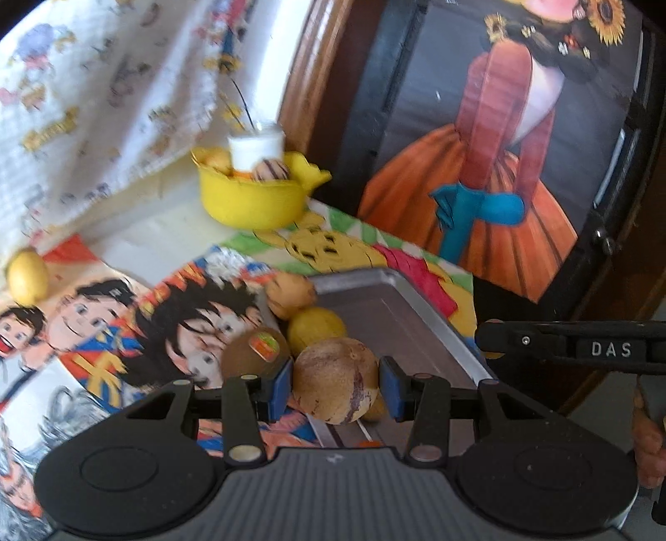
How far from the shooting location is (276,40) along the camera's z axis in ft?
1.47

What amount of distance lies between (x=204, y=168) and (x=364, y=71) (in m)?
0.51

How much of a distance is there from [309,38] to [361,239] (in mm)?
402

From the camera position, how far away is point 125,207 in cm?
36.6

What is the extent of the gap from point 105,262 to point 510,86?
87.4cm

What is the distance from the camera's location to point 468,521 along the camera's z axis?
0.04m

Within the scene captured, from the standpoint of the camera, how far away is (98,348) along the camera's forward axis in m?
0.21

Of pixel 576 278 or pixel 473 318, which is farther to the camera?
pixel 576 278

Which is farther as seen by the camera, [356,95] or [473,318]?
[356,95]

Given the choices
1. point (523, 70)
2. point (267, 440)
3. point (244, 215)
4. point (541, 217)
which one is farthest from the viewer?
point (541, 217)

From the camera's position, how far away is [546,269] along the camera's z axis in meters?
0.73

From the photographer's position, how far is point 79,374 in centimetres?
18.3

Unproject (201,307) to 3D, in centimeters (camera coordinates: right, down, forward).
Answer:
(-14.2, 1.9, 30.4)

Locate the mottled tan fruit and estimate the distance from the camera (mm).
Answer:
(335, 380), 131 mm

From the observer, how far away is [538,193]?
2.121 feet

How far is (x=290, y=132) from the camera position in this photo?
21.07 inches

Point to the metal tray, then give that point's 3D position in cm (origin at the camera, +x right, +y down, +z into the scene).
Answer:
(400, 316), at (7.8, 3.3, 37.1)

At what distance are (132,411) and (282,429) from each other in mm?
172

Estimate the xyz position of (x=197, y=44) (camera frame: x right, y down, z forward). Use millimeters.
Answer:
(-192, -340, 294)
